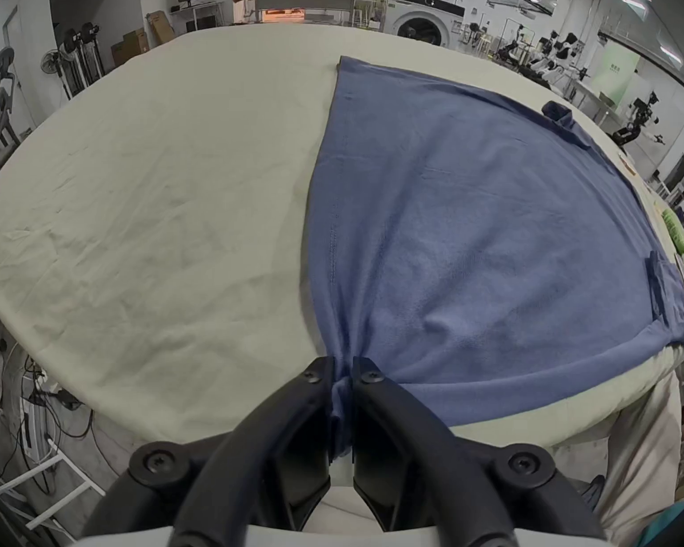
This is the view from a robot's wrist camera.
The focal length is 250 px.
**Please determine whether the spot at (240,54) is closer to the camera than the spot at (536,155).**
No

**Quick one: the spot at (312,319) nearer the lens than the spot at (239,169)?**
Yes

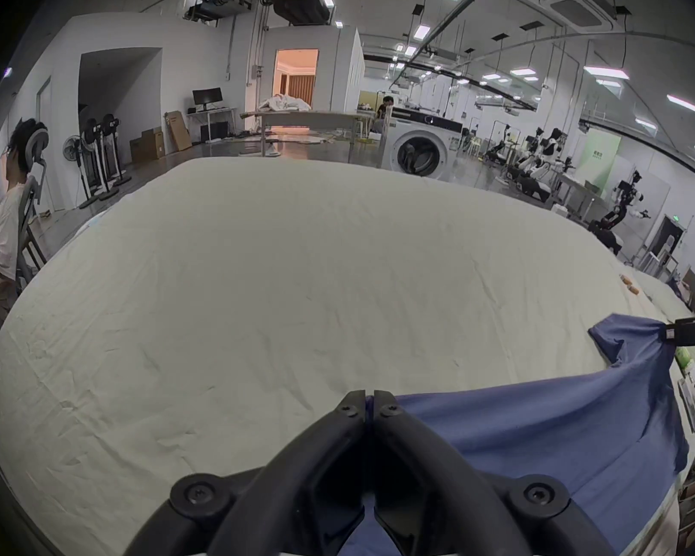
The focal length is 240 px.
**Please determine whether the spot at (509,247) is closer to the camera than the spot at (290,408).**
No

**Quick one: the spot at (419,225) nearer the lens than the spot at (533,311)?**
No

